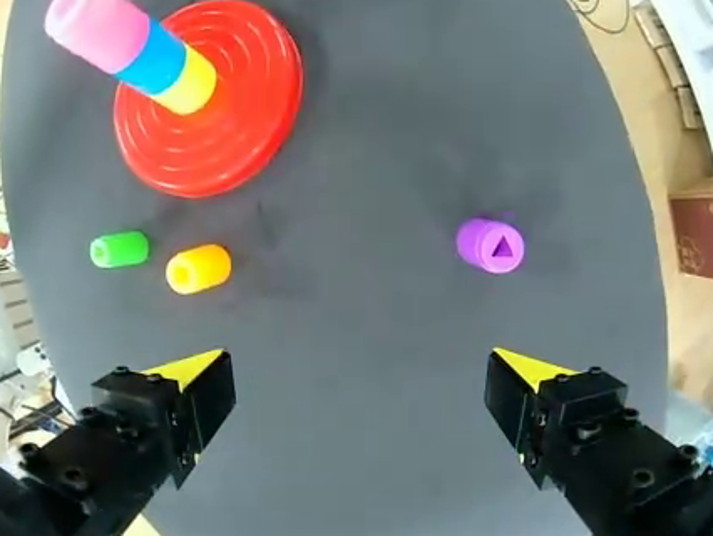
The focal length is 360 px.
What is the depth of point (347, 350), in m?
0.270
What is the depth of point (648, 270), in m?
0.260
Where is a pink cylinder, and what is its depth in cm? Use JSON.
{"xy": [102, 41], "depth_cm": 12.3}
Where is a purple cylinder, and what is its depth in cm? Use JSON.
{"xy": [489, 243], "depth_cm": 21.2}
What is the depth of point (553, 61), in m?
0.251
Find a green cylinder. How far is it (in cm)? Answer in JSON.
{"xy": [117, 250], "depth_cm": 22.3}
